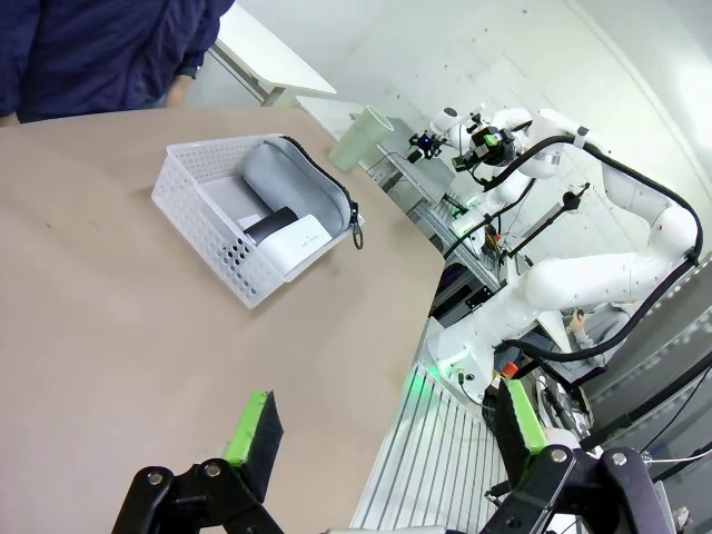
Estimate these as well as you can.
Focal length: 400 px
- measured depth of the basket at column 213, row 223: 43.1 cm
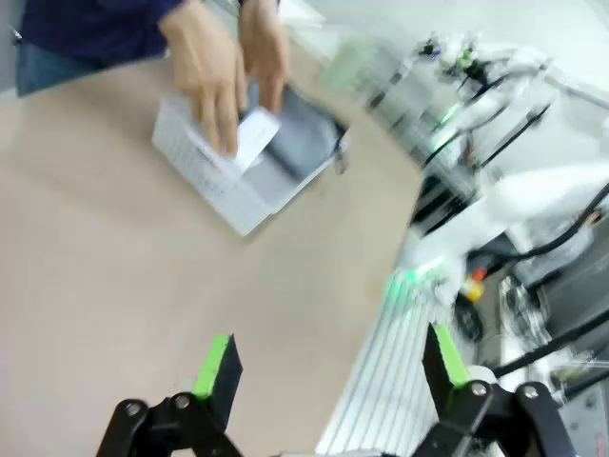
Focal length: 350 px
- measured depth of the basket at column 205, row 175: 43.0 cm
